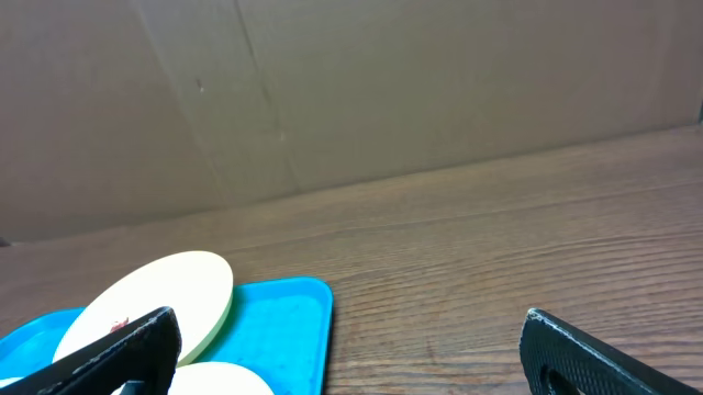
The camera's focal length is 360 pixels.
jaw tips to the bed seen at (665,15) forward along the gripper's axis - No bed in this image
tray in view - Yes
